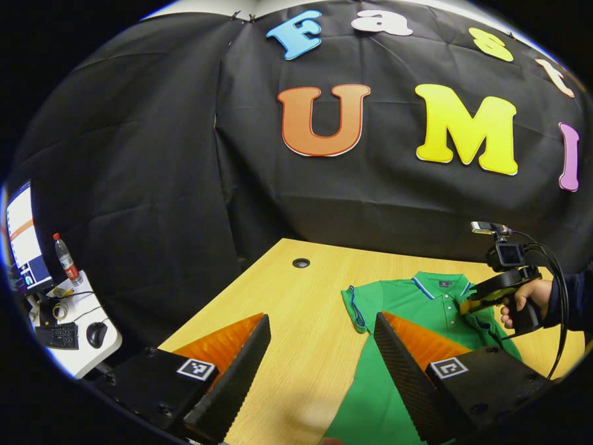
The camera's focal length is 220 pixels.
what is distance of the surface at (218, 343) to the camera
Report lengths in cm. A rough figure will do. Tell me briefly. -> From the viewpoint of this photo, the surface at (218, 343) is 10 centimeters away.
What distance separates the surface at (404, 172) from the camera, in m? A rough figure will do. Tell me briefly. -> From where the picture was taken, the surface at (404, 172) is about 0.53 meters away.
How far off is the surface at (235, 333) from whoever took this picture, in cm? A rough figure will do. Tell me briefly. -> Seen from the camera, the surface at (235, 333) lies at a depth of 12 centimeters.
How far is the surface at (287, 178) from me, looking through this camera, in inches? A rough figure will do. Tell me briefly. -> The surface at (287, 178) lies at roughly 28 inches from the camera.
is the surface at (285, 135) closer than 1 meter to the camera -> Yep
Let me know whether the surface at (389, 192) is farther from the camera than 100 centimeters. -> Nope
